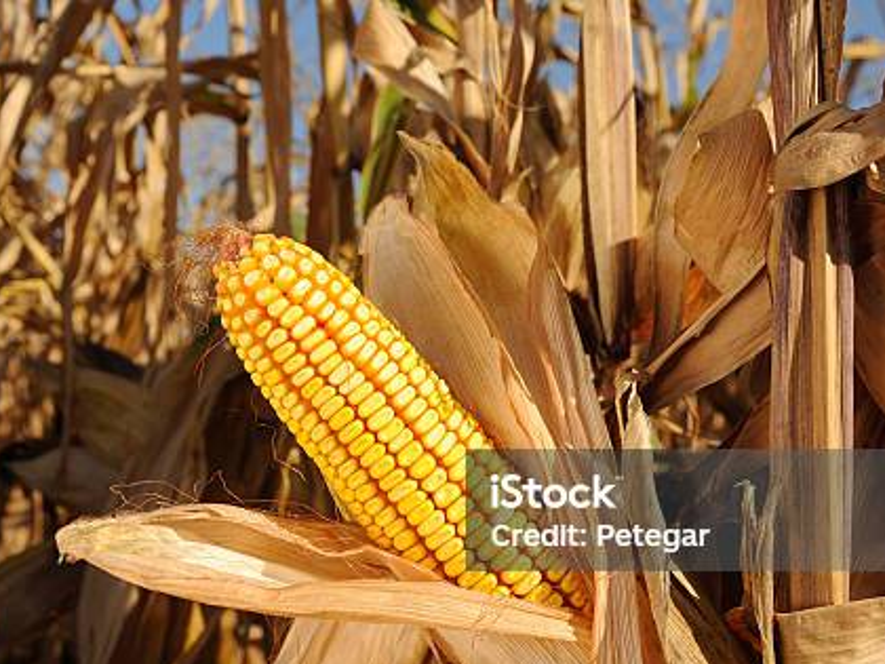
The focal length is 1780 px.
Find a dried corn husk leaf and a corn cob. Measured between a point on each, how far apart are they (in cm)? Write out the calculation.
Dried corn husk leaf: at (293, 572), depth: about 64.4 cm
Corn cob: at (367, 412), depth: about 62.5 cm
Offset across the image: about 6.4 cm
Depth offset = 64.4 - 62.5 = 1.9 cm
Total distance = sqrt(offset across the image^2 + depth offset^2) = sqrt(6.4^2 + 1.9^2) = 6.7 cm
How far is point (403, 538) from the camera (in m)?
0.65
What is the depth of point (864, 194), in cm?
61.8
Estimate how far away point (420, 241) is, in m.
0.68
